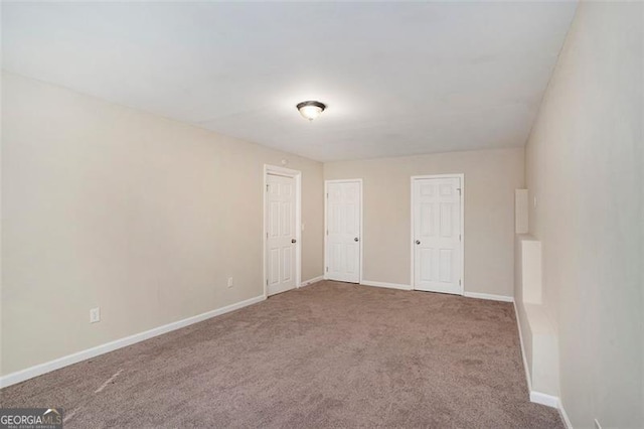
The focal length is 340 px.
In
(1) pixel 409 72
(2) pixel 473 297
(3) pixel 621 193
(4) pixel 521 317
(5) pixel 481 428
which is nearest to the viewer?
(3) pixel 621 193

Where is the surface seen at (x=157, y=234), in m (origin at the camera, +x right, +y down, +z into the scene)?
(-1.79, 0.21, 3.67)

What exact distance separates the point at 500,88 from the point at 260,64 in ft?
6.56

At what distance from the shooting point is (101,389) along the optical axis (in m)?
2.55

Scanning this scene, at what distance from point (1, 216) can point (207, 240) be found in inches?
79.3

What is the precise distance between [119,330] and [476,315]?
13.8 ft

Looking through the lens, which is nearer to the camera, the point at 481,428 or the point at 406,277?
the point at 481,428

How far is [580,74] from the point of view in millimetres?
1790

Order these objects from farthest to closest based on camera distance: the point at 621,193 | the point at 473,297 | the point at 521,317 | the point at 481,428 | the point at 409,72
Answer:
the point at 473,297, the point at 521,317, the point at 409,72, the point at 481,428, the point at 621,193

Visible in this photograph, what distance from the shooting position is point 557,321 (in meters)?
2.32

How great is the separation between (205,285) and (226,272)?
1.23 feet

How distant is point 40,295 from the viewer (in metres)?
2.75

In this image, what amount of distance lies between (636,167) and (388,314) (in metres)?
3.69

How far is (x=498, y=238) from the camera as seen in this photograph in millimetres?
5293

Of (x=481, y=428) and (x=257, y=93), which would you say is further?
(x=257, y=93)

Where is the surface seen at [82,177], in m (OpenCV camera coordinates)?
(-2.15, -0.33, 3.01)

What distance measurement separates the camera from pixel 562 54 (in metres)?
2.19

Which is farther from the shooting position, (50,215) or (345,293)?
(345,293)

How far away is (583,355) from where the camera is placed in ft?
5.65

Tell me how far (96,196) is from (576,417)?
394 cm

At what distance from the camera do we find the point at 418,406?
2326 mm

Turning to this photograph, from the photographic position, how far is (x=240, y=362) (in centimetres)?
303

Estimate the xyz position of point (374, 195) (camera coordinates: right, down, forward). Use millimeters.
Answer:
(986, -347, 6289)
